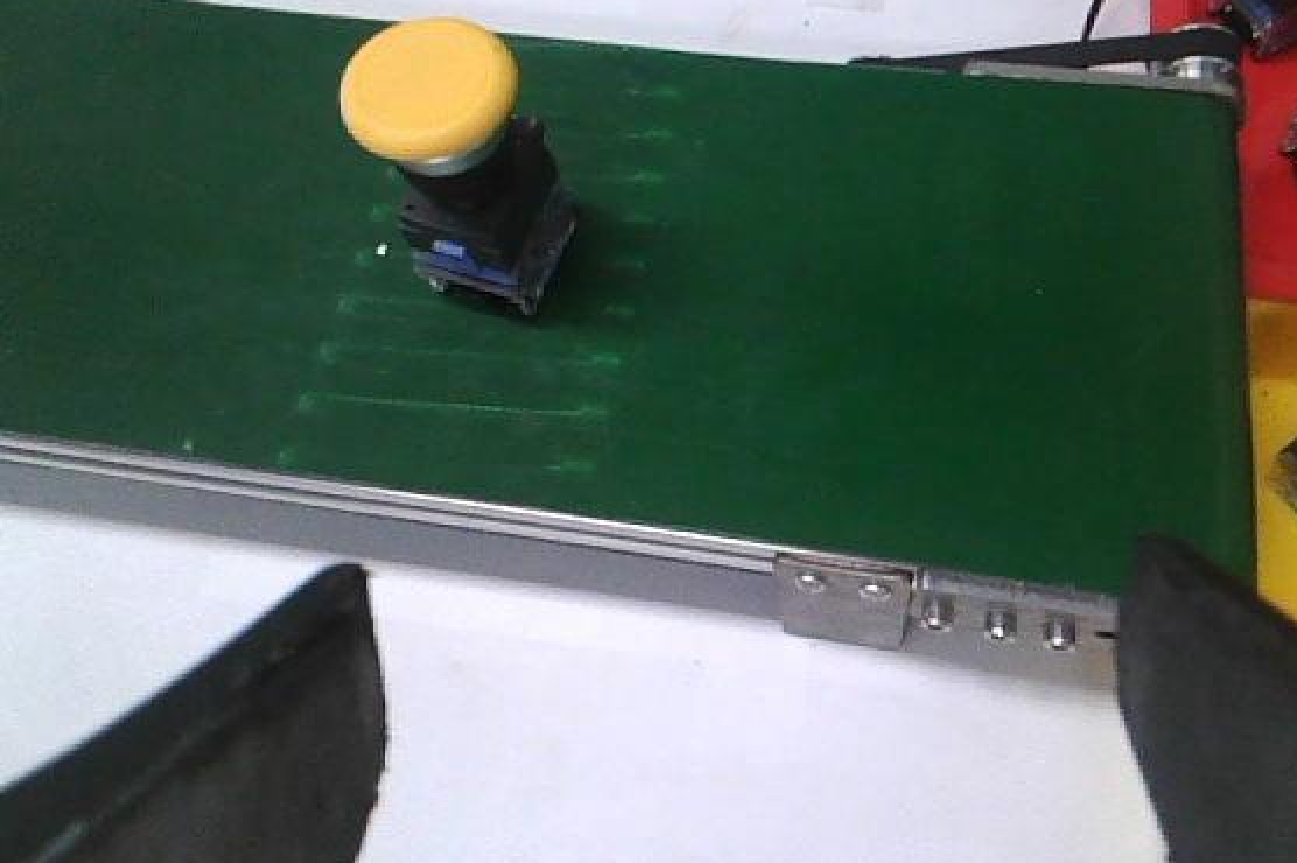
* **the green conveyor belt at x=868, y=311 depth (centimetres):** 29.9
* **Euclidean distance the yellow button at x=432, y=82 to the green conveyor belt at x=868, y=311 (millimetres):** 122
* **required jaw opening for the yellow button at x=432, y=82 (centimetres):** 3.7
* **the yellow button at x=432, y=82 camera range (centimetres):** 24.6
